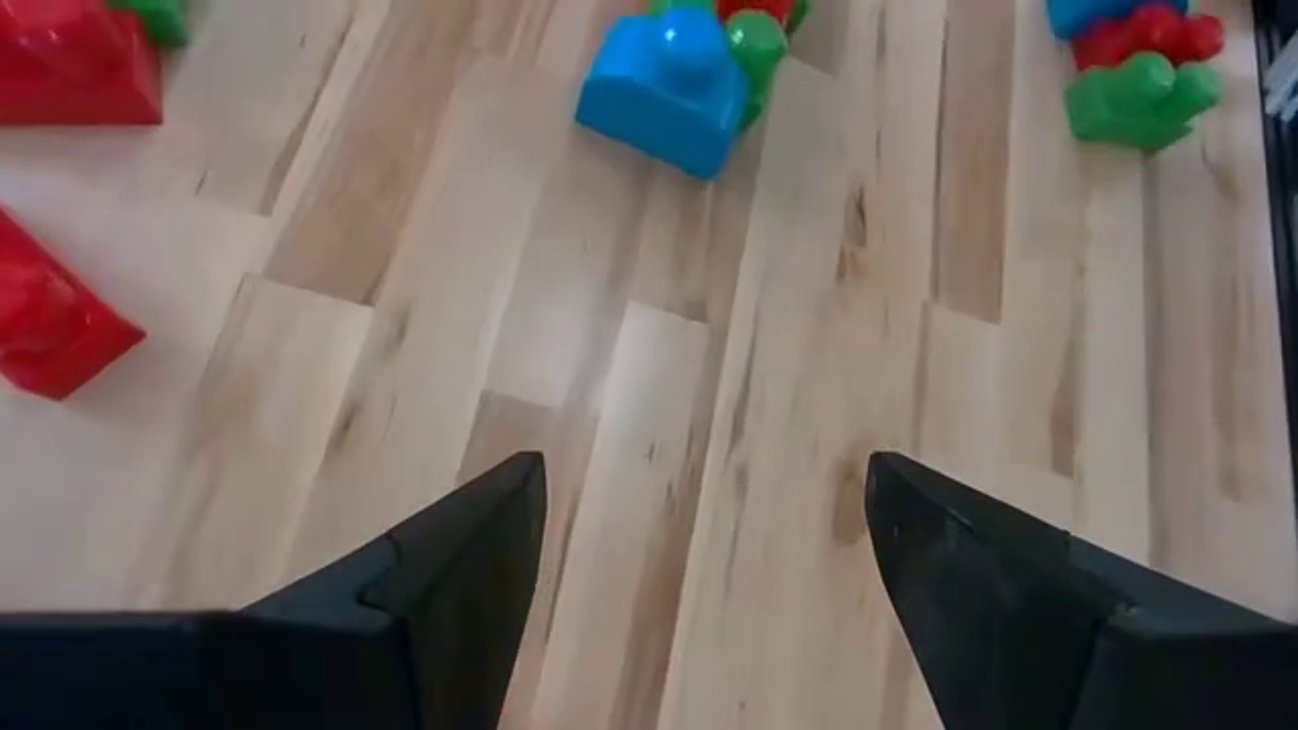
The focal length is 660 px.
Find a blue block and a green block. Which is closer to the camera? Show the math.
Blue block: at (664, 90), depth ~ 24.1 cm
Green block: at (1138, 102), depth ~ 33.0 cm
Depths: 24.1 < 33.0
Closer to the camera: blue block
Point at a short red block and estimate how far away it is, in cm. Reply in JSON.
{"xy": [65, 335], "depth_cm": 18.8}
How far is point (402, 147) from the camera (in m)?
0.250
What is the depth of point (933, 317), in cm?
29.9
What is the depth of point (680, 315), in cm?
26.5
